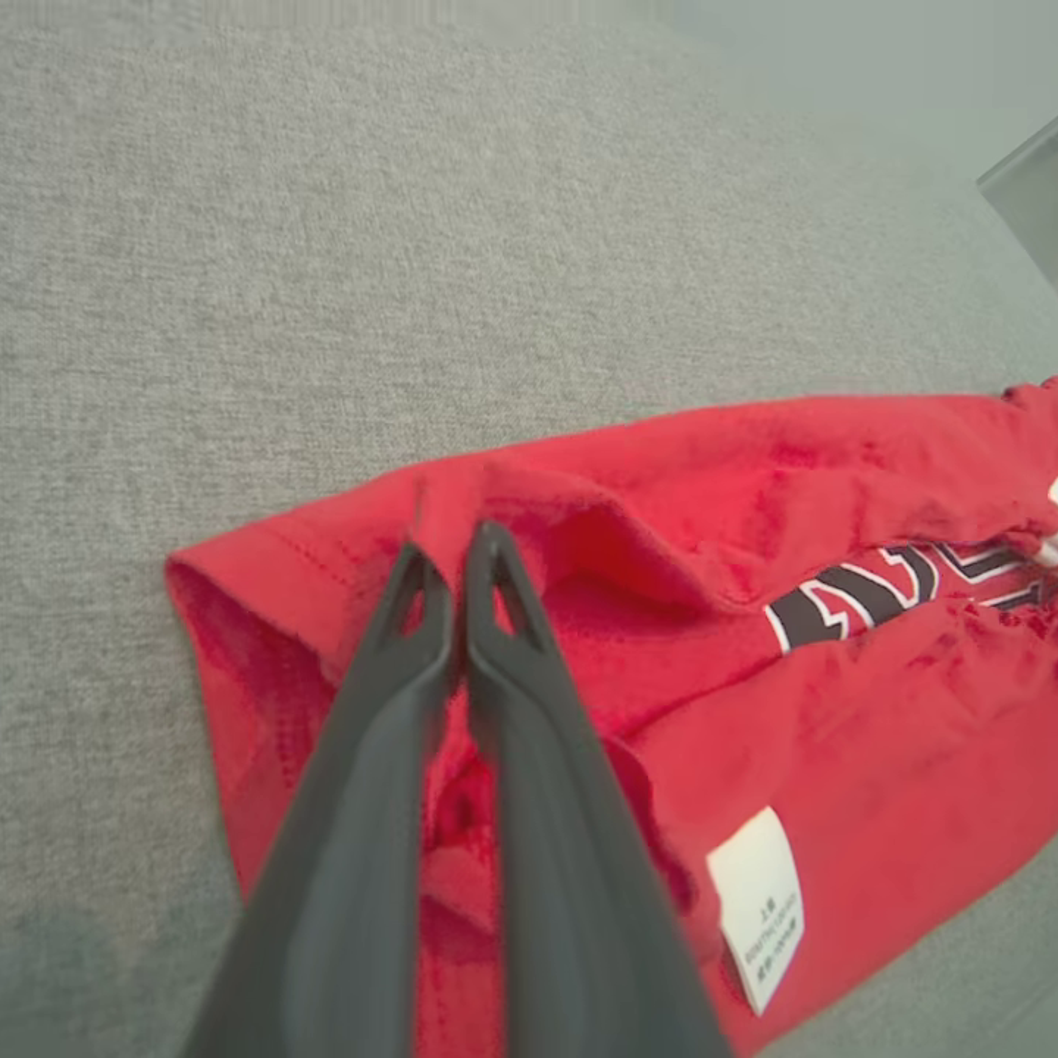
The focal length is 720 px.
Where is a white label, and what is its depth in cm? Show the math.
Pixel: (753, 861)
Edge pixels: (742, 826), (778, 983)
Span in pixels = √((778 − 742)² + (983 − 826)²) = 161 px
Physical span ≈ 3.3 cm
Depth = focal length × physical span / span in pixels = 720 × 3.3 / 161 = 14.8 cm
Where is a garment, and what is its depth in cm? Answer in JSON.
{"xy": [851, 614], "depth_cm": 20.4}
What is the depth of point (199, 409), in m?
0.145
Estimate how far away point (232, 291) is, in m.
0.160
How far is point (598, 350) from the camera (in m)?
0.207
